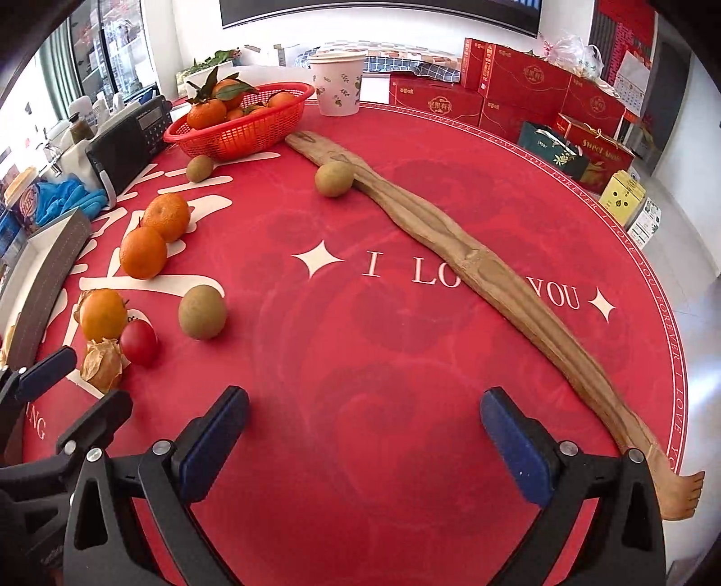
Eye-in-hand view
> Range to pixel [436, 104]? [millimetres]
969 millimetres
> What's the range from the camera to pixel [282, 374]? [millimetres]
121 millimetres
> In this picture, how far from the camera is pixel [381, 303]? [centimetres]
14.1 centimetres
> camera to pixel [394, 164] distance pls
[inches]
8.5 inches
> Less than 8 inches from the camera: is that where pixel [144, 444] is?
Yes
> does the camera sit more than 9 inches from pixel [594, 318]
No
